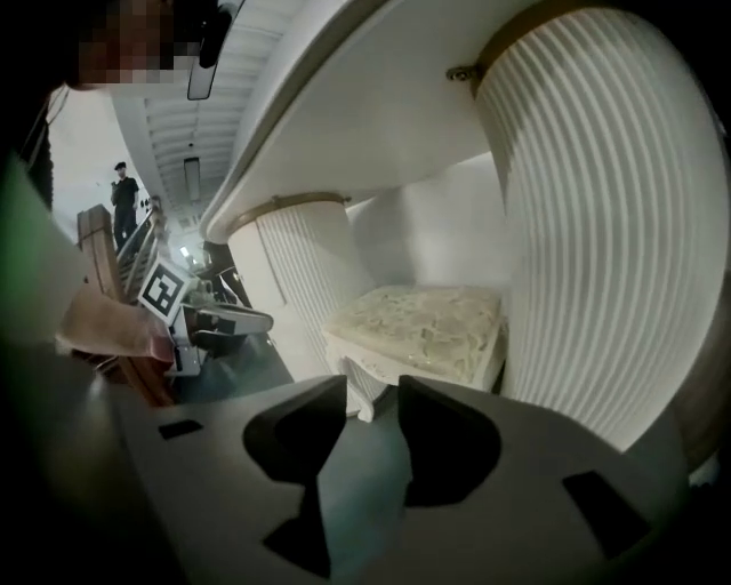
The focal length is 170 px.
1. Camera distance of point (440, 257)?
64.0 cm
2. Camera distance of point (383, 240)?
78.1 cm
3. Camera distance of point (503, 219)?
44.5 cm
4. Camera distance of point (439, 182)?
52.1 cm
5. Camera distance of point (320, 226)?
43.3 cm
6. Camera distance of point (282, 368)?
91.6 cm
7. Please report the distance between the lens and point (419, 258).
70.1 cm
